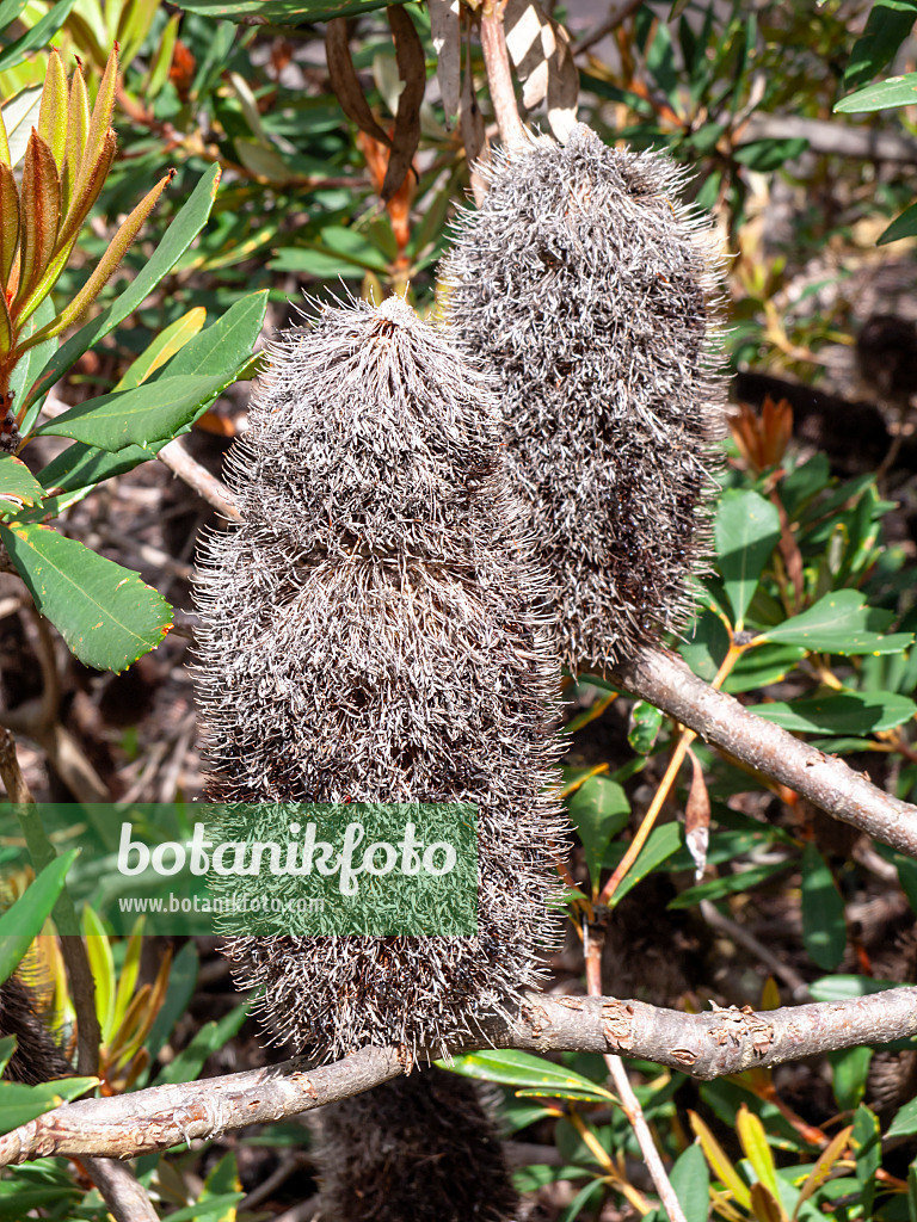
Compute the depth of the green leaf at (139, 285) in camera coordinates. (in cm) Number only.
27.9

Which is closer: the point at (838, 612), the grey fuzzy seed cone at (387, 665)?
grey fuzzy seed cone at (387, 665)

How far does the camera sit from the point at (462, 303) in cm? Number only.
31.1

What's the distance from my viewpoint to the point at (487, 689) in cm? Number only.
26.3

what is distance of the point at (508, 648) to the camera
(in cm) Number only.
26.7

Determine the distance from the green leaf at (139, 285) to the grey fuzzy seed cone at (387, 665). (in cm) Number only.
9.1

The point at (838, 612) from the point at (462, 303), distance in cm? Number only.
14.2

